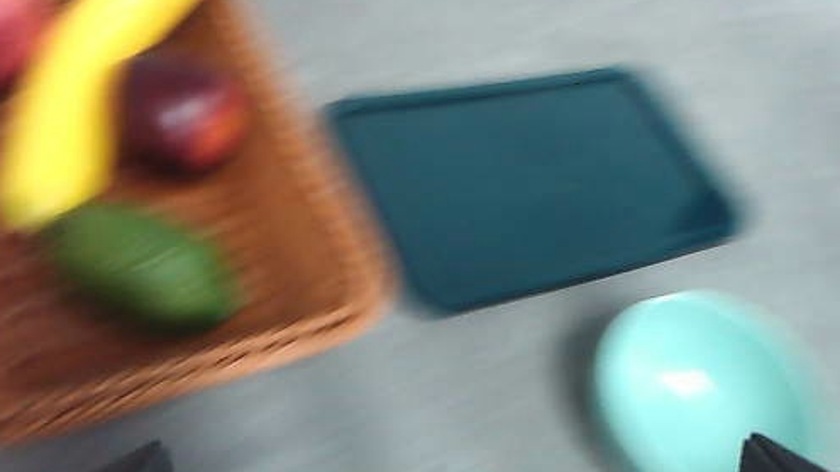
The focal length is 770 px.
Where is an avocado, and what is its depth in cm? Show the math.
Position in the image: (144, 266)
Edge pixels: (119, 312), (165, 219)
Apparent size = √((165 − 119)² + (312 − 219)²) = 104 px
Physical size ≈ 4.6 cm
Depth = focal length × physical size ÷ apparent size = 770 × 4.6 ÷ 104 = 34.1 cm
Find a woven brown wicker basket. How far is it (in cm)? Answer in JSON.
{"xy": [16, 359], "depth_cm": 34.6}
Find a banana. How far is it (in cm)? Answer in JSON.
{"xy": [58, 151], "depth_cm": 36.8}
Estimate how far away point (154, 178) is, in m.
0.413
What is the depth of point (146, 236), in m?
0.340
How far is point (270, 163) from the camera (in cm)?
40.8
